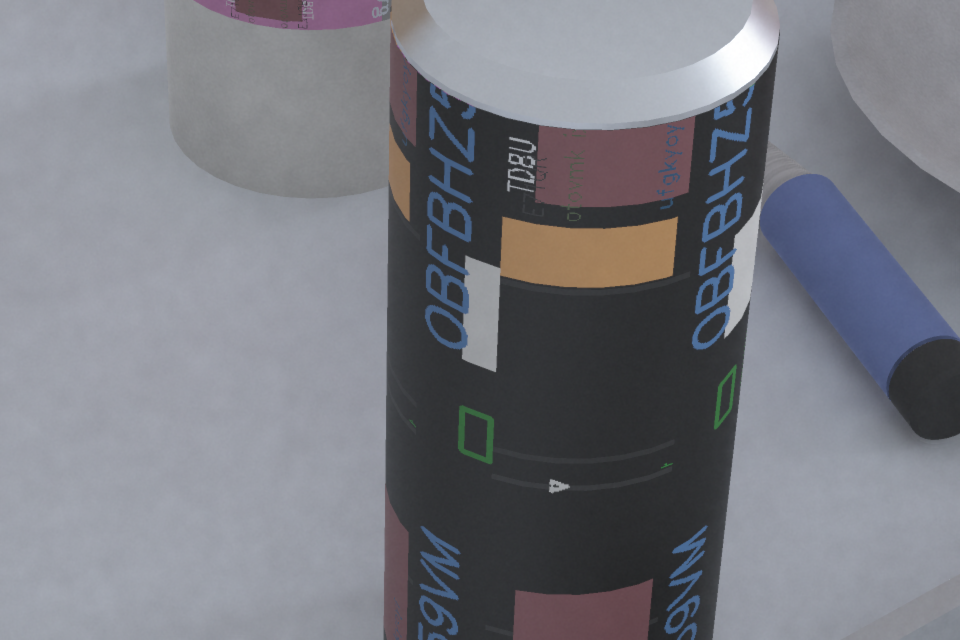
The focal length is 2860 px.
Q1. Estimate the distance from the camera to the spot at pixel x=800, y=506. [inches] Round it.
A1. 20 inches.

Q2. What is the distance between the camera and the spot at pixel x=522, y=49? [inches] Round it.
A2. 15 inches.

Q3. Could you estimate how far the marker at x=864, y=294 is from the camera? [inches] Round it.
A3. 21 inches.

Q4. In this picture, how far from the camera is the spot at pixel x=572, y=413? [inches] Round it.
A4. 16 inches.

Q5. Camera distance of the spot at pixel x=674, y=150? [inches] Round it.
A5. 15 inches.

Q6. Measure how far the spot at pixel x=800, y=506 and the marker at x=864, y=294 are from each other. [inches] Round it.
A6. 2 inches.

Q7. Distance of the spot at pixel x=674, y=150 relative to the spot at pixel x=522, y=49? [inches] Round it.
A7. 1 inch.

